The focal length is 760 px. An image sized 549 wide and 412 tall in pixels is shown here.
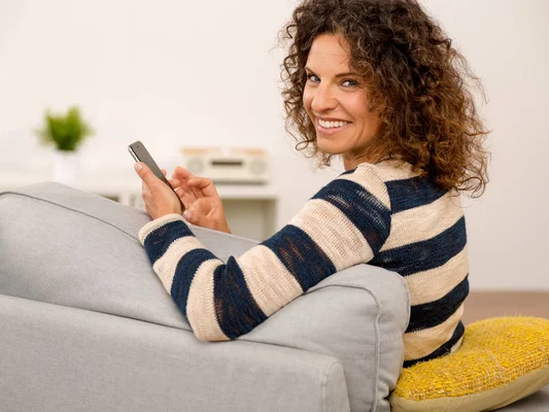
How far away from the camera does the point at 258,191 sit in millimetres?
3468

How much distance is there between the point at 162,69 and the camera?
384 centimetres

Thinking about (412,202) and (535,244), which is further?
(535,244)

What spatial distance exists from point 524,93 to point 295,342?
3.45m

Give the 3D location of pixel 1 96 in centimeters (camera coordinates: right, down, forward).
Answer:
(-136, -55, 376)

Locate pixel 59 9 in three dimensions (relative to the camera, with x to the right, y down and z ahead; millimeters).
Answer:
(-1070, -976, 3764)

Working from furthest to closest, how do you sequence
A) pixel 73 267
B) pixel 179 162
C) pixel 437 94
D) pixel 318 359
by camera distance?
pixel 179 162, pixel 437 94, pixel 73 267, pixel 318 359

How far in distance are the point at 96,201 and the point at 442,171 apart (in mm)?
596

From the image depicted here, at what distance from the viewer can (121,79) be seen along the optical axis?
3.81m

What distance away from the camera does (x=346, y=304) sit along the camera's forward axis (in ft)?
3.31

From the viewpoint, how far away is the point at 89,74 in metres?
3.79

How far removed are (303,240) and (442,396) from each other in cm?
31

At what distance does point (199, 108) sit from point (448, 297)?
275cm

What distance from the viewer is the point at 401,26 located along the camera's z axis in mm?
1324

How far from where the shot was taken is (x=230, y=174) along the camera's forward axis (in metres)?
3.53

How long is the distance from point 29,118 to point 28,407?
9.46 ft

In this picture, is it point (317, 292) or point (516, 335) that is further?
point (516, 335)

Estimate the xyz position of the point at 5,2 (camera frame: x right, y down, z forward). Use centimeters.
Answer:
(-133, -100, 373)

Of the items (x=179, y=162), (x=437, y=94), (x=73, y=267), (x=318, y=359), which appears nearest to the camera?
(x=318, y=359)

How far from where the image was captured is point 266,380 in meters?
0.97

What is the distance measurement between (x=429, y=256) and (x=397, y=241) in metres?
0.08

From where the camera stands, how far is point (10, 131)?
12.3ft
